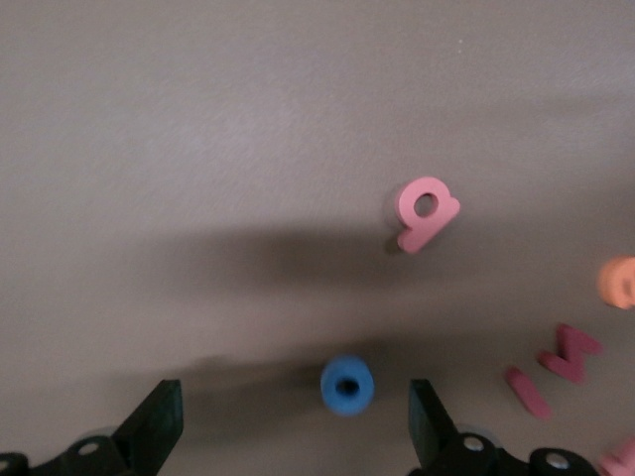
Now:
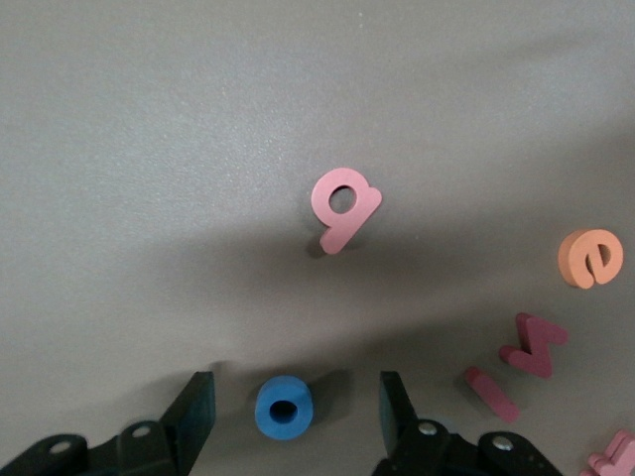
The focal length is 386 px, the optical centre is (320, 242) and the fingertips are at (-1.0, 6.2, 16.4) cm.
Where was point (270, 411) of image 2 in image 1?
[335, 387]
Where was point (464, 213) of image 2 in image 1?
[525, 230]
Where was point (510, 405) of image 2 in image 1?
[543, 404]
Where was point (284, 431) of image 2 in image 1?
[347, 407]
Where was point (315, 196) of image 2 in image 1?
[402, 199]
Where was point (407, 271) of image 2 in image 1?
[469, 275]
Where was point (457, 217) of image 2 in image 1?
[519, 233]
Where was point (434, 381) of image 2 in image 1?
[474, 376]
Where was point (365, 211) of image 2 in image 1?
[444, 218]
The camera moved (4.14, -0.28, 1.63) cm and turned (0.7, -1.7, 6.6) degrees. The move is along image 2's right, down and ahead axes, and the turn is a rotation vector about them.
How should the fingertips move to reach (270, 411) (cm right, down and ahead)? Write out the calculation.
In image 1: (335, 387)
Lens distortion: small
Without the rotation = (335, 387) rotated by (-0.7, 1.7, -6.6) degrees = (364, 389)
Shift in x = 364 - 270 = 94 px
Pixels from centre = 364 - 320 = 44 px
Depth = (focal length * move right - pixels from centre * move ahead) / shift = (386 * 4.14 - 44 * 1.63) / 94 = (1598.04 - 71.72) / 94 = 1526.32 / 94 = 16.2 cm
Right of the camera = (x - centre x) * depth / focal length = (270 - 320) * 16.2 / 386 = -2.1 cm
Down from the camera = (y - centre y) * depth / focal length = (411 - 242) * 16.2 / 386 = 7.1 cm
From the fingertips = (right, down, depth) - fingertips = (-2.1, 7.1, 16.2) - (-1.0, 6.2, 16.4) = (-1.1, 0.9, -0.2) cm
Between the fingers? yes
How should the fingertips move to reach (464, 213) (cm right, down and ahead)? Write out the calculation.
In image 1: (525, 230)
Lens distortion: small
Without the rotation = (525, 230) rotated by (-0.7, 1.7, -6.6) degrees = (537, 210)
Shift in x = 537 - 464 = 73 px
Pixels from centre = 537 - 320 = 217 px
Depth = (focal length * move right - pixels from centre * move ahead) / shift = (386 * 4.14 - 217 * 1.63) / 73 = (1598.04 - 353.71) / 73 = 1244.33 / 73 = 17.0 cm
Right of the camera = (x - centre x) * depth / focal length = (464 - 320) * 17.0 / 386 = 6.3 cm
Down from the camera = (y - centre y) * depth / focal length = (213 - 242) * 17.0 / 386 = -1.3 cm
From the fingertips = (right, down, depth) - fingertips = (6.3, -1.3, 17.0) - (-1.0, 6.2, 16.4) = (7.3, -7.5, 0.6) cm
Between the fingers? no
